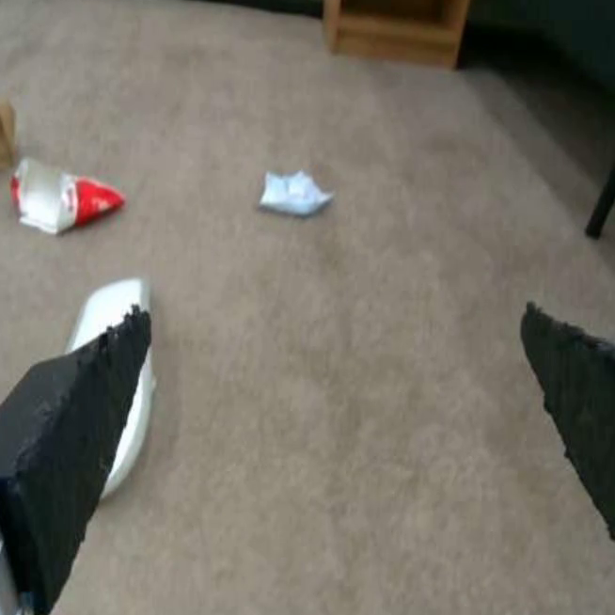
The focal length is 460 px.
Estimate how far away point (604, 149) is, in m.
1.152
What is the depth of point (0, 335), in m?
0.552
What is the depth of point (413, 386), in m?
0.585
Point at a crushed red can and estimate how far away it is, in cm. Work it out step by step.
Location: (55, 199)
Opposite edges: (10, 185), (101, 216)
Span in pixels = √((101 - 10)² + (216 - 185)²) = 96 px
Real span ≈ 14.3 cm
Depth = focal length · real span / span in pixels = 460 · 14.3 / 96 = 68.5 cm
